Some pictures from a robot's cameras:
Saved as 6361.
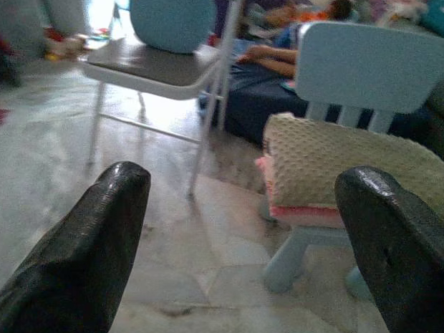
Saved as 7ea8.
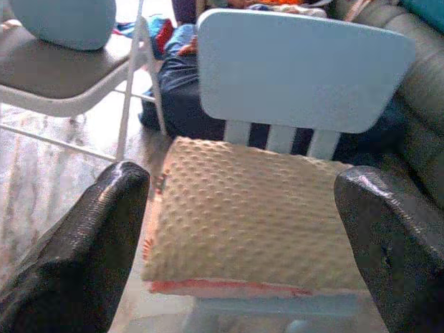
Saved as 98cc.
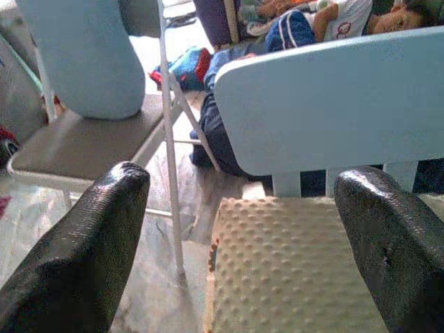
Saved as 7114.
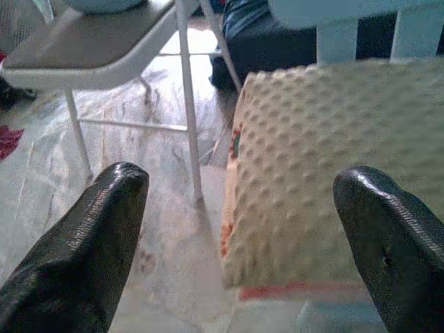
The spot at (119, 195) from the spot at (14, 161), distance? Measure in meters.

1.253 m

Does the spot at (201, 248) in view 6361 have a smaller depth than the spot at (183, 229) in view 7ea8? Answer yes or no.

no

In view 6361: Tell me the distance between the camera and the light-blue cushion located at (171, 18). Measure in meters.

0.892 m

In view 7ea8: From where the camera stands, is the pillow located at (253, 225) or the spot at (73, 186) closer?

the pillow located at (253, 225)

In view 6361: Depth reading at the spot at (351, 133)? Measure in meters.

0.730 m

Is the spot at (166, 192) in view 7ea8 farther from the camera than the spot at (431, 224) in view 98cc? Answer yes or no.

yes

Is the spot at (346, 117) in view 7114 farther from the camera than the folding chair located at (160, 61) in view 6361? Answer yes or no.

no

